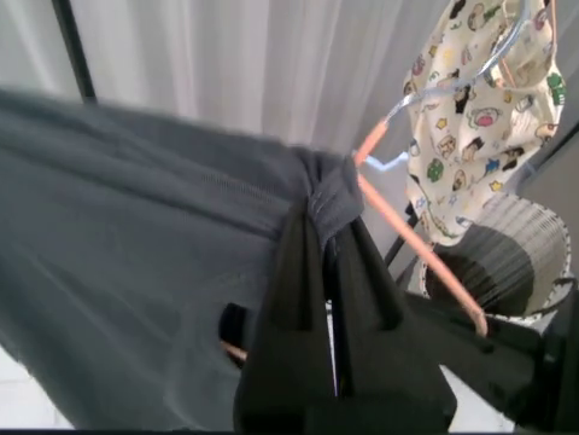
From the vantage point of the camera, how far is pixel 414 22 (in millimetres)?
1199

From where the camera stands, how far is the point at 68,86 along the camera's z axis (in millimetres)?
1212

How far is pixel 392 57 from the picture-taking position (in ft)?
4.212

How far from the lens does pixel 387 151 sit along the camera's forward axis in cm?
167.9

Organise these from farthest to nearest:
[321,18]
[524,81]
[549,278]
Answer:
[321,18], [549,278], [524,81]

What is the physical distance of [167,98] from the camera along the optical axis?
1.339 meters

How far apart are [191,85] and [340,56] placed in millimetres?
500

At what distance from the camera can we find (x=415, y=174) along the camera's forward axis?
2.878ft

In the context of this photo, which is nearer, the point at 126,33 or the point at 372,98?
the point at 126,33

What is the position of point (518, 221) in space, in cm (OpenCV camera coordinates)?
(68.0, 1.3, 116.0)

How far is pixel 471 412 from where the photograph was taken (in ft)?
3.810

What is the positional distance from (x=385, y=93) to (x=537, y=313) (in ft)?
2.867

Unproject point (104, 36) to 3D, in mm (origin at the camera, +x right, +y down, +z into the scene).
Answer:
(-544, -530, 1136)

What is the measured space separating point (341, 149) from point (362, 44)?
0.447 m

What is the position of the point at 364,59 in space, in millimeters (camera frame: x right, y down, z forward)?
(249, -519, 1292)

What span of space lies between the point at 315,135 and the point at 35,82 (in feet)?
3.161

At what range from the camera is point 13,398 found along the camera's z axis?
1.029 metres

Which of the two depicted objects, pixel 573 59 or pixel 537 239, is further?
pixel 573 59

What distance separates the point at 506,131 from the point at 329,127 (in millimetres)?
948

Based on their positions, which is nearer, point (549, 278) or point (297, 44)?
point (549, 278)

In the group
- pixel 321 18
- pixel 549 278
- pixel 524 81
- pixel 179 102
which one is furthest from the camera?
pixel 179 102

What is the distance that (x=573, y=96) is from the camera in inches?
57.91

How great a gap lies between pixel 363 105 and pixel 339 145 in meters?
0.204
